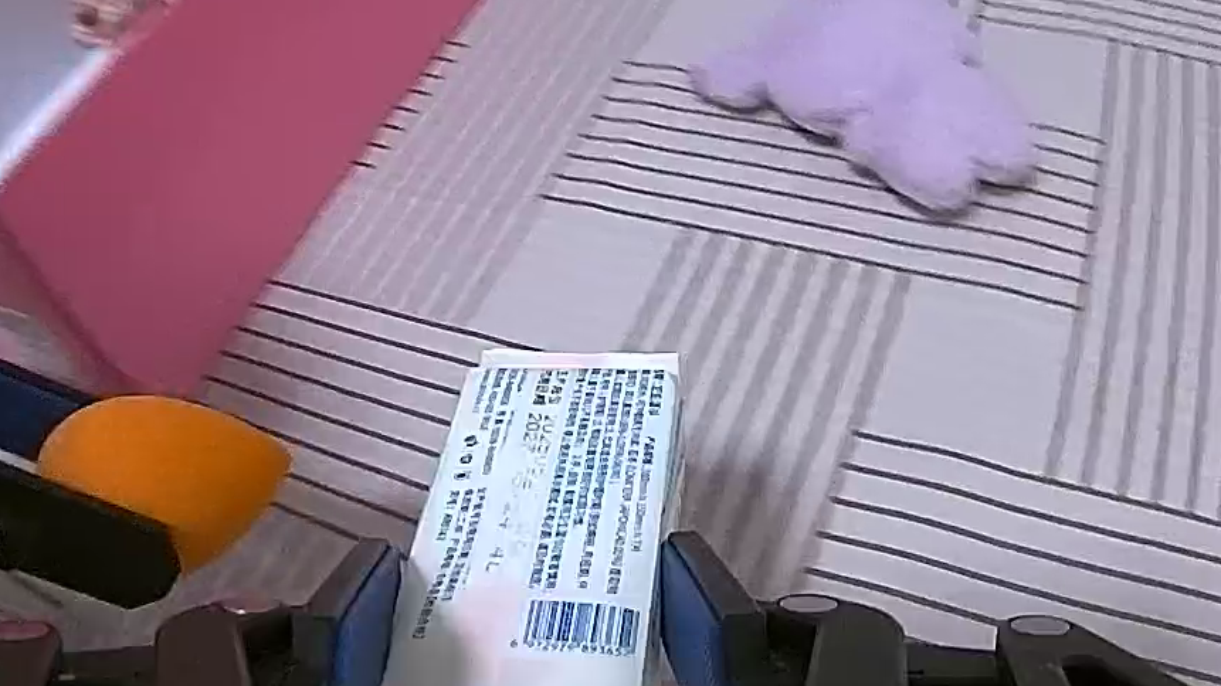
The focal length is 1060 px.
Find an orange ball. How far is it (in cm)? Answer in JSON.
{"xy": [182, 465], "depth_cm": 19.8}
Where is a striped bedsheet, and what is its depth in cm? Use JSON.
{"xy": [1095, 394], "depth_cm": 26.4}
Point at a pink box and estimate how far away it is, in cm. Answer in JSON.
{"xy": [102, 203], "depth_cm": 29.1}
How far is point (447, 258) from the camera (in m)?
0.356
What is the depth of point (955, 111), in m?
0.305
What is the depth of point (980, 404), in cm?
27.2
